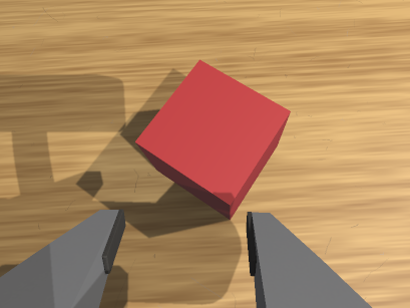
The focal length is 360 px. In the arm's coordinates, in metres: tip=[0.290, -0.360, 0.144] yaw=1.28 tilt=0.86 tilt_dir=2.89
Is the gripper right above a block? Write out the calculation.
Block: pixel (213, 138)
Where the gripper would land if lowered vertically: (202, 236)
Gap right in the picture ~ 0.008 m
Gap up in the picture ~ 0.039 m
Picture right, in the arm's axes = (cos(yaw), sin(yaw)) = (cos(1.28), sin(1.28)) = (0.287, 0.958)
Picture up, in the arm's axes = (-sin(yaw), cos(yaw)) = (-0.958, 0.287)
Move = gap right * picture right + gap up * picture up = 0.008 * (0.287, 0.958) + 0.039 * (-0.958, 0.287) = (-0.035, 0.019) m
Target = tip + move = (0.290, -0.360) + (-0.035, 0.019) = (0.255, -0.341) m
Length of the move = sqrt((-0.035)**2 + 0.019**2) = 0.040 m
Lined up (within 0.02 m)? 0.040 >= 0.02, so no
